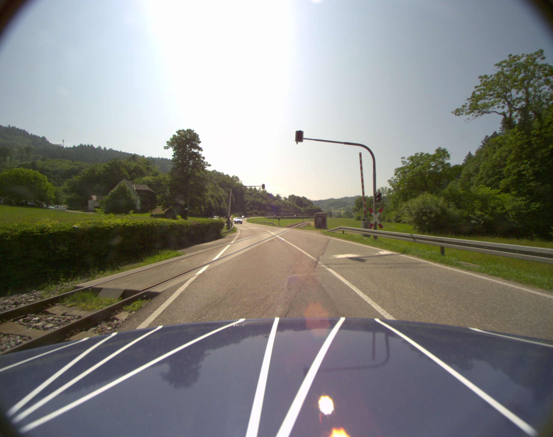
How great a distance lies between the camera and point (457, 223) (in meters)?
21.7

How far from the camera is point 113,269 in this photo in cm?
680

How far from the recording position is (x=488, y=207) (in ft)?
71.8

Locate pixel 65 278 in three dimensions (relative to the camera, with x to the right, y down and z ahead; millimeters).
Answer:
(-6287, 1703, 5751)

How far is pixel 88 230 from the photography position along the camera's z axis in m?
6.13

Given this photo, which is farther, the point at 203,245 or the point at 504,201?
the point at 504,201

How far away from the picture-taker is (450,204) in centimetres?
2305

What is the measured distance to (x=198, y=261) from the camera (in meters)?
7.46

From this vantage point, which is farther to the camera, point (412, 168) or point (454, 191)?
point (412, 168)

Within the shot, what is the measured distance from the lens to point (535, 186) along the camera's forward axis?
18325mm

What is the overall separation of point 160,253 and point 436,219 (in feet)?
82.6

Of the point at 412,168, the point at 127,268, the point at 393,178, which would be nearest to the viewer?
the point at 127,268

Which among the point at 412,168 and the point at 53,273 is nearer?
the point at 53,273

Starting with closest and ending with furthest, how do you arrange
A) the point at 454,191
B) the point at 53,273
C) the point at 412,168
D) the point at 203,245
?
the point at 53,273, the point at 203,245, the point at 454,191, the point at 412,168

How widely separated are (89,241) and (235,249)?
5647mm

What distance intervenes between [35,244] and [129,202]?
89.6 metres

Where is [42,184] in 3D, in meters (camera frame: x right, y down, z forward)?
(-72.67, -11.08, 60.12)

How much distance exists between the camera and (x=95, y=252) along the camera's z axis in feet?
21.0

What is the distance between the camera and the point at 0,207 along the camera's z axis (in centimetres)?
4522

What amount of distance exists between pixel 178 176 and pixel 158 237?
61563 millimetres

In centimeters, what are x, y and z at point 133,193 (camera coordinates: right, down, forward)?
(-5747, -1097, 7741)

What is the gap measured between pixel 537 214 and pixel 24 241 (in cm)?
3299

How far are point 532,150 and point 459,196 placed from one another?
690cm
